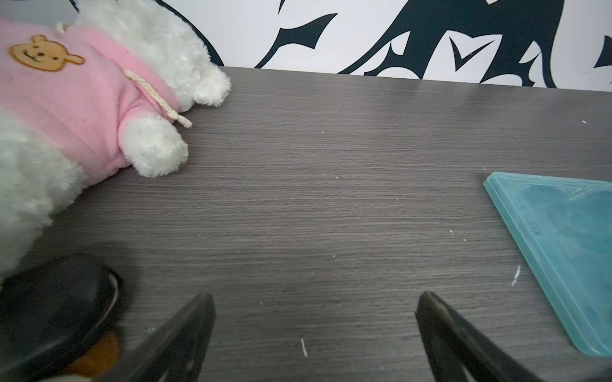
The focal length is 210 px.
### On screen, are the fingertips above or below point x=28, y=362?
above

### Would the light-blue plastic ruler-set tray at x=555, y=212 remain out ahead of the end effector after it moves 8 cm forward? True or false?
true

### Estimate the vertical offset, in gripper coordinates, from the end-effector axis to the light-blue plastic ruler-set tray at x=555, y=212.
4.0 cm down

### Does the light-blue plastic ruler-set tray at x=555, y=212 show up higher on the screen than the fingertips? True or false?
true

